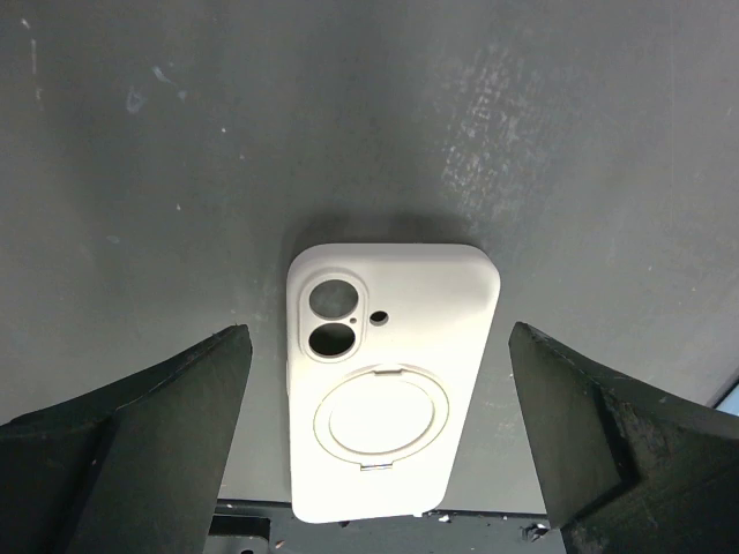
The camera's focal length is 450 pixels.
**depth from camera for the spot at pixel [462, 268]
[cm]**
About 15.3 centimeters

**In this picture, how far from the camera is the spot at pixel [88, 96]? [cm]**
About 11.9 centimeters

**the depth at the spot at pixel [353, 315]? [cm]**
About 15.5 centimeters

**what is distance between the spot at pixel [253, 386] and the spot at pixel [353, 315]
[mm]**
About 59 millimeters

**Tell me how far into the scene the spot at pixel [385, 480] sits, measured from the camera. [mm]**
About 208 millimeters

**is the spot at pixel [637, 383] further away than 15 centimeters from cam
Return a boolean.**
False

